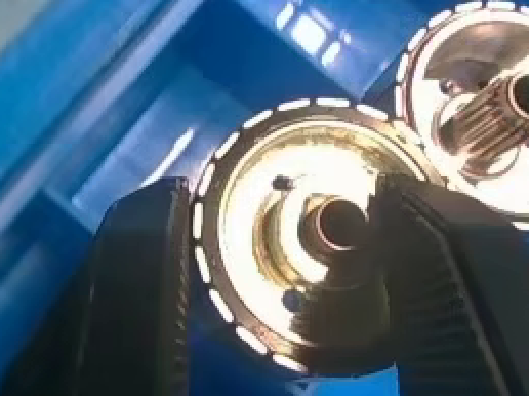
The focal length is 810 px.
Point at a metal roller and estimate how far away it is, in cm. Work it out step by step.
Location: (281, 191)
Edges: (273, 362), (334, 99)
Size in the image = sqrt((334 - 273)^2 + (362 - 99)^2) = 270 px
Real size ≈ 3.8 cm
Distance from the camera = focal length * real size / size in the image = 810 * 3.8 / 270 = 11.4 cm
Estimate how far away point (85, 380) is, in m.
0.07
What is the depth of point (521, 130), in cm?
14.6
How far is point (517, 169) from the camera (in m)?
0.15
